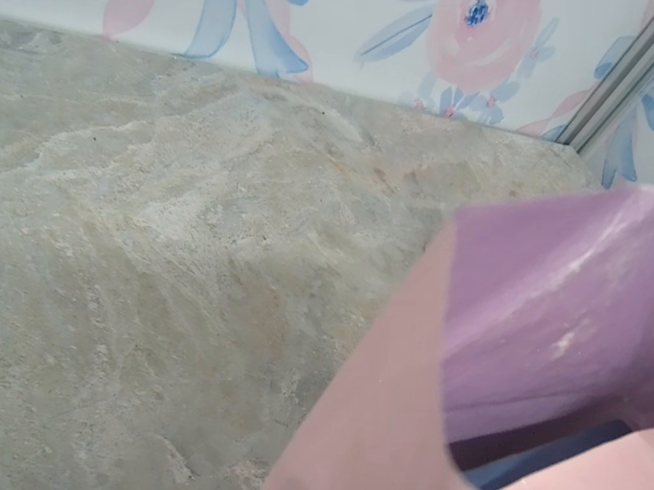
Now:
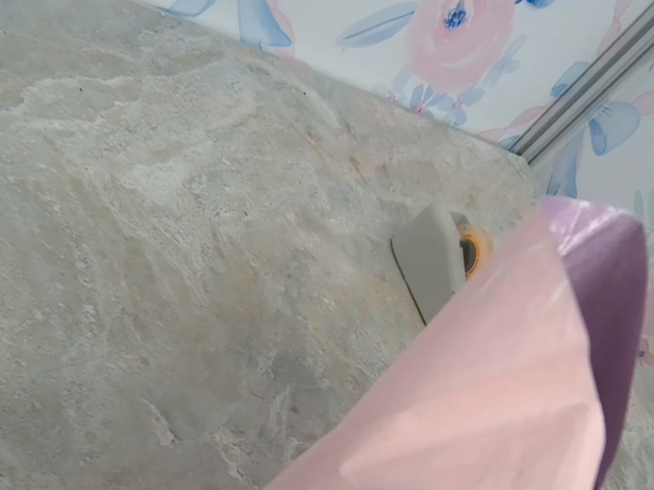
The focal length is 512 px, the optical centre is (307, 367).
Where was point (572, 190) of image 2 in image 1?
[630, 173]
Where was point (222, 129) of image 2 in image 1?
[238, 158]
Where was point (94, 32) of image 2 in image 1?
[108, 84]
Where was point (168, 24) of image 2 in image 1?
[181, 67]
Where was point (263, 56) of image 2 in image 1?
[279, 83]
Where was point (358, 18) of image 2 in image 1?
[373, 31]
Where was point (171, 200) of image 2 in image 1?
[185, 233]
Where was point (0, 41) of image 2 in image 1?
[17, 104]
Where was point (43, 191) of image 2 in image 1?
[56, 238]
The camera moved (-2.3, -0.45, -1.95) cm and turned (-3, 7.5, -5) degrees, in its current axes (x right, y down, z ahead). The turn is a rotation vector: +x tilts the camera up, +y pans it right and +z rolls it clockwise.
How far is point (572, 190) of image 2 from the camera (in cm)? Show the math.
Same point in image 1: (630, 173)
Lens distortion: small, but non-square pixels can throw off triangulation
Depth ≈ 72.7 cm
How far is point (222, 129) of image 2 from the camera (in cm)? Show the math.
Same point in image 1: (238, 158)
Lens distortion: small, but non-square pixels can throw off triangulation
Depth ≈ 38.1 cm
